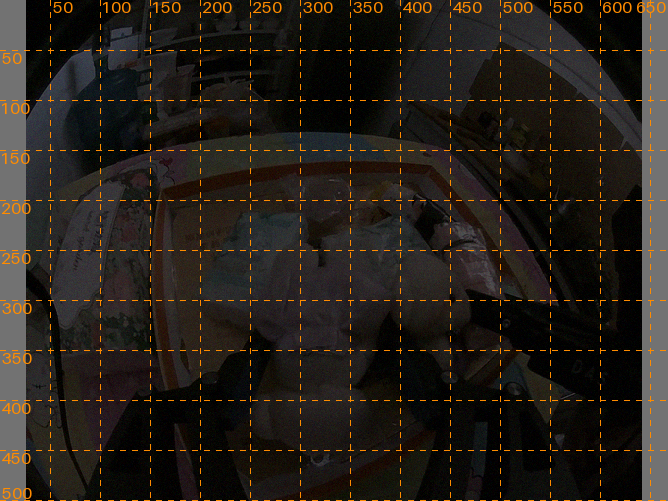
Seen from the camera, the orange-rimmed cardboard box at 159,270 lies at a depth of 122 mm.
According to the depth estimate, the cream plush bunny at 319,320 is 97 mm from the camera.
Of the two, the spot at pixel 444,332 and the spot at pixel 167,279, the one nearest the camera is the spot at pixel 444,332.
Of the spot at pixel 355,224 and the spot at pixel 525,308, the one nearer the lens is the spot at pixel 525,308.
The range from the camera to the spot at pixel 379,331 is 115 mm.
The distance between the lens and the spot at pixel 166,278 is 131 mm.
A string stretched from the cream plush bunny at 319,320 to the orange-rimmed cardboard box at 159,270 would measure 109 mm.
